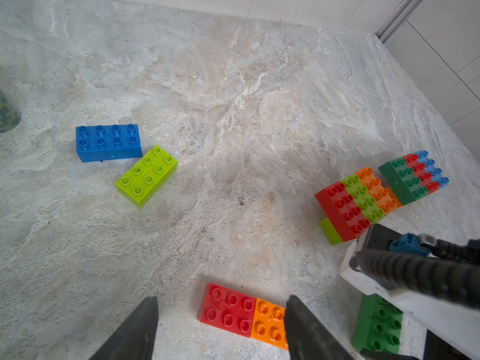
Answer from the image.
**Question:** Identify whichever of the glossy orange brick seen at column 268, row 331 and the lime brick seen at column 148, row 174 lies farther from the camera.
**Answer:** The lime brick.

**Question:** How long is the lime brick seen at column 148, row 174 physically? In millimeters, please. Roughly is fine.
**Answer:** 62 millimetres.

**Question:** Tell me the distance between the camera and the blue brick seen at column 110, row 141. In millimeters, please. Roughly is fine.
**Answer:** 218 millimetres.

